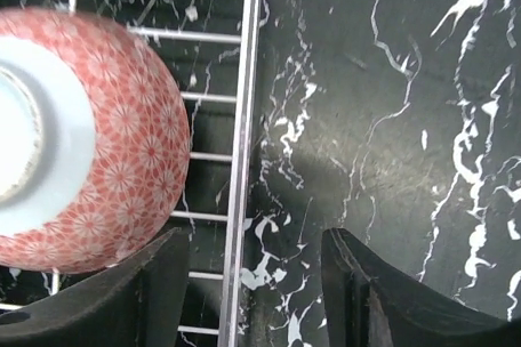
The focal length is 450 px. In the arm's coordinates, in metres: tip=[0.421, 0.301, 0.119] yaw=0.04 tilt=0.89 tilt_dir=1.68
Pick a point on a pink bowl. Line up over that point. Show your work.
Pink bowl: at (51, 130)
Going straight down, the gripper lands at: (274, 218)
Offset right in the image ≈ -0.067 m
Offset up in the image ≈ 0.034 m
Image right, in the arm's axes = (cos(yaw), sin(yaw)) = (cos(0.04), sin(0.04)) = (0.999, 0.040)
Image up, in the arm's axes = (-sin(yaw), cos(yaw)) = (-0.040, 0.999)
Move = offset right × image right + offset up × image up = -0.067 × (0.999, 0.040) + 0.034 × (-0.040, 0.999) = (-0.068, 0.031) m
New position = tip + move = (0.421, 0.301) + (-0.068, 0.031) = (0.353, 0.332) m
Distance to move = √((-0.068)² + 0.031²) = 0.075 m
Lined up before the move (within 0.02 m)? 0.075 ≥ 0.02, so no
